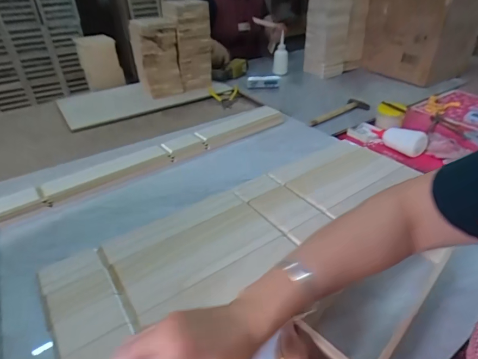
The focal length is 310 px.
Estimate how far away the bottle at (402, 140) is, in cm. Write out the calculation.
Edge pixels: (378, 133), (428, 141)
True span parallel to the image plane ≈ 13.7 cm
Span in the image = √((428 - 378)² + (141 - 133)²) = 51 px
Depth = focal length × true span / span in the image = 310 × 13.7 / 51 = 83.3 cm
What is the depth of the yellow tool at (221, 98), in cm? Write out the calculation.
Edge pixels: (208, 91), (239, 91)
True span parallel to the image plane ≈ 11.4 cm
Span in the image = 239 - 208 = 31 px
Depth = focal length × true span / span in the image = 310 × 11.4 / 31 = 114.0 cm
